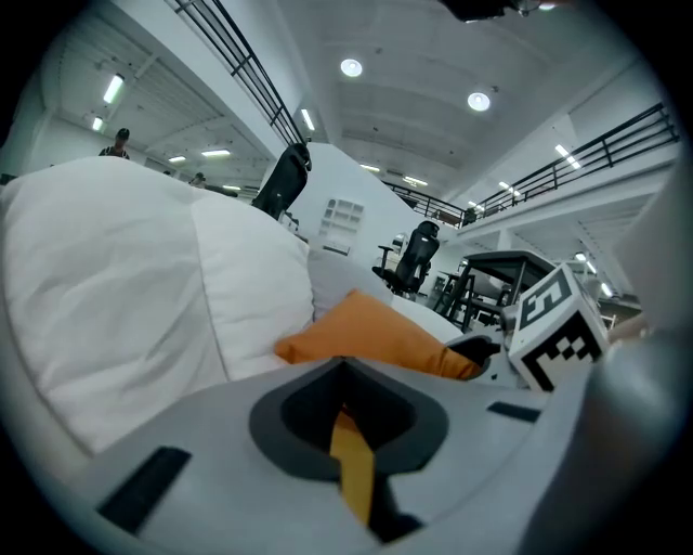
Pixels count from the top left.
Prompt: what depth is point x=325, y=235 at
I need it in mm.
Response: 4112 millimeters.

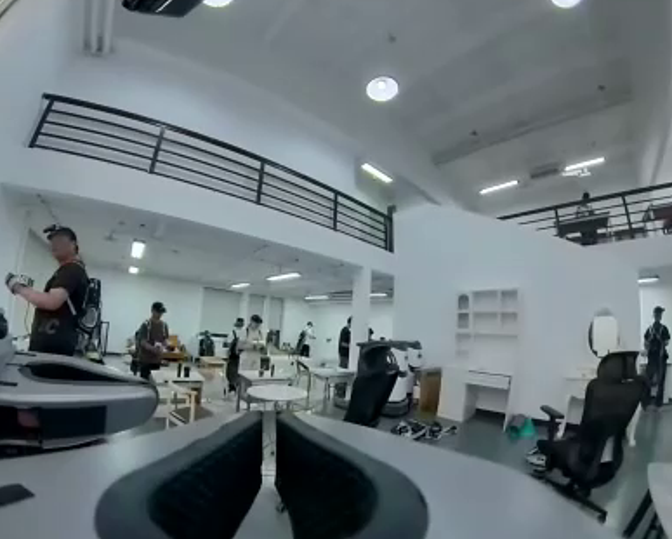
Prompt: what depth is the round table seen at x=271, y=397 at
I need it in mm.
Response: 1805 millimeters.

